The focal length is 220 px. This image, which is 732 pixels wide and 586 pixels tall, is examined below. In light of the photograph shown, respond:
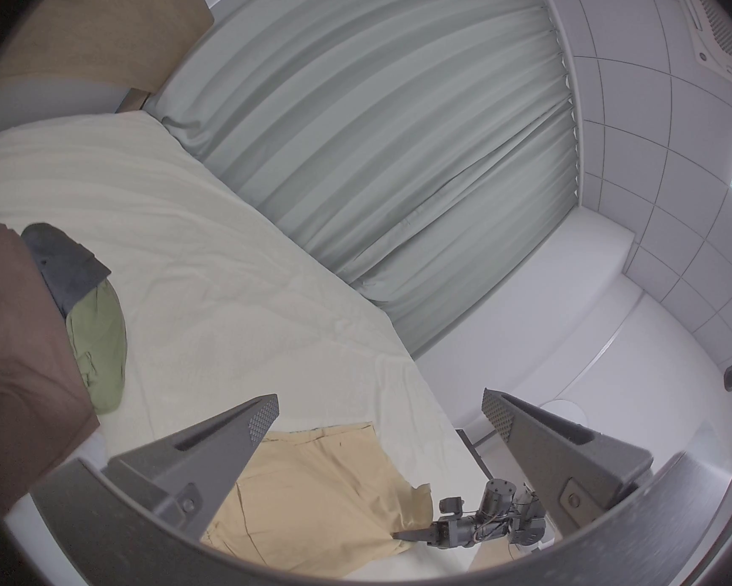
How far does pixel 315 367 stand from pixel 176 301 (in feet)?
1.149

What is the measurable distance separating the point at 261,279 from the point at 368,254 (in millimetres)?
842

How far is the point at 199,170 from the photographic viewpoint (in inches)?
26.96

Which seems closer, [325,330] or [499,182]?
[325,330]

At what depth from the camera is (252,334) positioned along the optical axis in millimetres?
440

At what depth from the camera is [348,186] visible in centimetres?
108.8

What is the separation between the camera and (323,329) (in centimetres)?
72.9

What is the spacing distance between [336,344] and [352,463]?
40.0 centimetres

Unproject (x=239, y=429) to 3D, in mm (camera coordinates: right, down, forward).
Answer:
(-46, 49, 65)

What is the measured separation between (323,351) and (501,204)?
5.507 ft

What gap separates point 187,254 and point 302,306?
394 millimetres

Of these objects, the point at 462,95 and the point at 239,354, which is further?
the point at 462,95

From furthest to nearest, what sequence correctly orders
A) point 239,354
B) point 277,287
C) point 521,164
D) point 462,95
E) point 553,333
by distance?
point 553,333
point 521,164
point 462,95
point 277,287
point 239,354

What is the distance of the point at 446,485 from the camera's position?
543mm

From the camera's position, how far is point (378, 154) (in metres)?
1.020

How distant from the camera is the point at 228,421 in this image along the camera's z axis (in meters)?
0.064

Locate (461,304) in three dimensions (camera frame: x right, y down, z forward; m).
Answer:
(0.922, 0.109, 2.012)

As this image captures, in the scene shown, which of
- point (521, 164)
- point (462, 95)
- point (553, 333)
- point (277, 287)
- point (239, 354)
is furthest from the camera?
point (553, 333)

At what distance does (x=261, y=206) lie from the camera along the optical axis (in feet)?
3.335

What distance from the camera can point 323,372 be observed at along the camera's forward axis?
21.87 inches

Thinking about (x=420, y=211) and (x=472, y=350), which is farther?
(x=472, y=350)

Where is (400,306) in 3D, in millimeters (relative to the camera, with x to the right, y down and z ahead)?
(279, 111, 1780)

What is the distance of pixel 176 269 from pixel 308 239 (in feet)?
2.895
